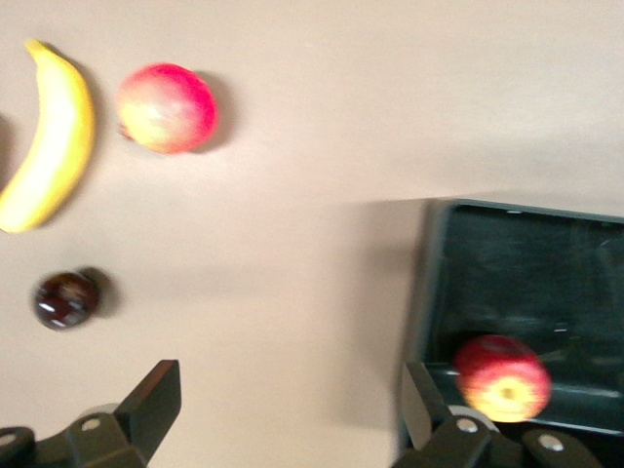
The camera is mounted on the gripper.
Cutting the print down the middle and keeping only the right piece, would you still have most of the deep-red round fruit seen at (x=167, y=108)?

no

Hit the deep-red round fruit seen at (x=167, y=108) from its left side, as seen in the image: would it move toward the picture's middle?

yes

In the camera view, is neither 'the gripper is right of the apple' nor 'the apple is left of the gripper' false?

no

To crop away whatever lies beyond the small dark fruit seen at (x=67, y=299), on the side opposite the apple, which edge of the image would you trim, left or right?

left

